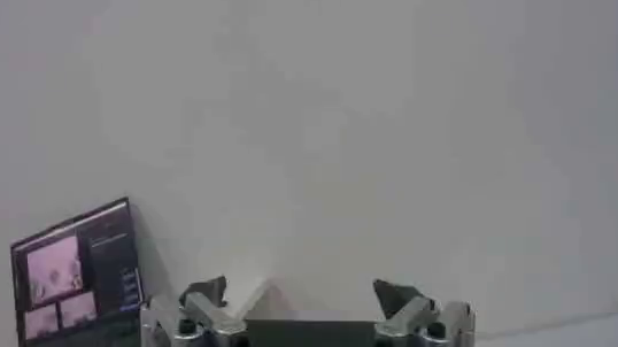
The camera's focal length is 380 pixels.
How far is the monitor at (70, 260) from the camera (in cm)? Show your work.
Real span ≈ 24.7 cm
Endpoints: (60, 223), (88, 327)
Span in the image = sqrt((88 - 60)^2 + (327 - 223)^2) = 108 px
Depth = focal length * real span / span in the image = 380 * 24.7 / 108 = 86.9 cm
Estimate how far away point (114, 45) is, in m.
0.788
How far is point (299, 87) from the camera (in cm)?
67.9
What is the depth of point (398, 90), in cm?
62.9
